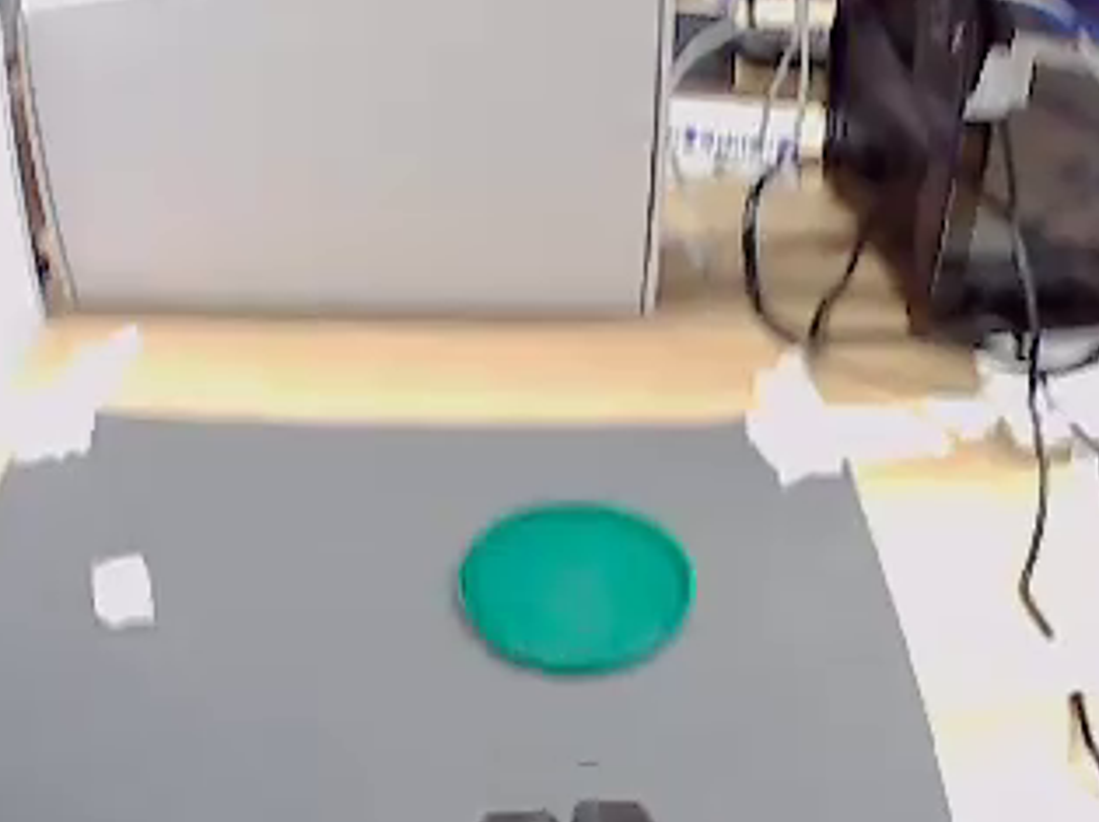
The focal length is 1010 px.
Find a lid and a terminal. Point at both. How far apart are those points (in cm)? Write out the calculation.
Lid: at (575, 589), depth ≈ 35.2 cm
Terminal: at (127, 589), depth ≈ 34.2 cm
Gap across the image ≈ 17.7 cm
Depth gap = 35.2 - 34.2 = 1.0 cm
Total distance = sqrt(gap across the image^2 + depth gap^2) = sqrt(17.7^2 + 1.0^2) = 17.7 cm
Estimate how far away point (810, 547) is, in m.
0.373
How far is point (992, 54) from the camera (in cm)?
40.7
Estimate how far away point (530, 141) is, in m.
0.472
